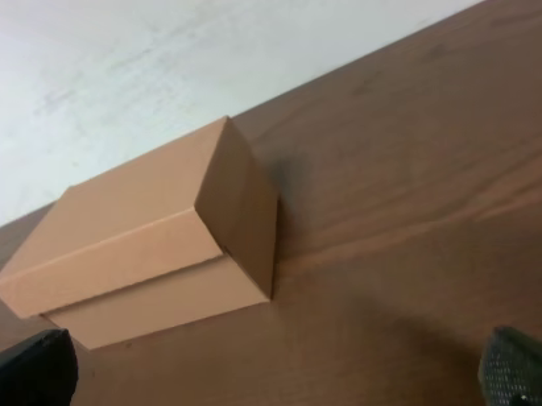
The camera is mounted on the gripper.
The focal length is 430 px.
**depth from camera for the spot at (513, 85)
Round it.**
around 37 cm

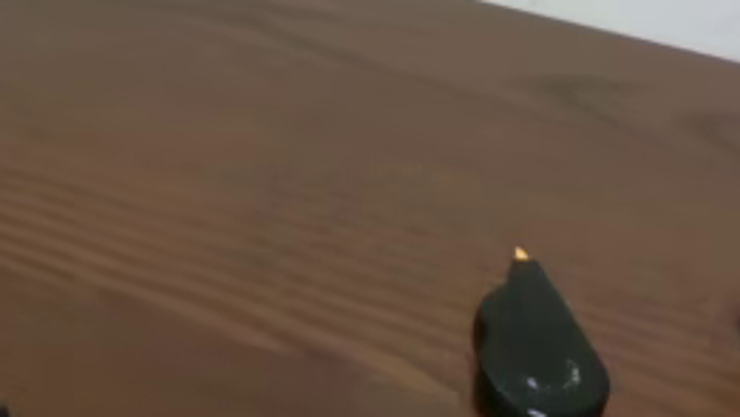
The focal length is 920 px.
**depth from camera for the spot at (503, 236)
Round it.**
around 41 cm

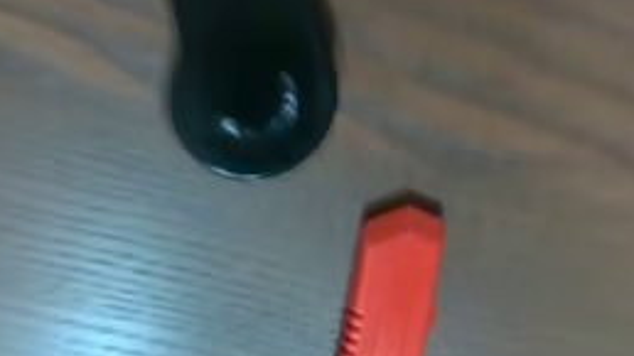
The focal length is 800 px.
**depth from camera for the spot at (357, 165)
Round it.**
around 24 cm

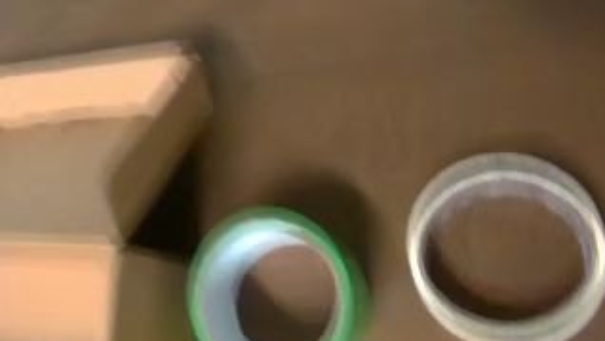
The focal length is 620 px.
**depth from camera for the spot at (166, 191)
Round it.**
around 40 cm

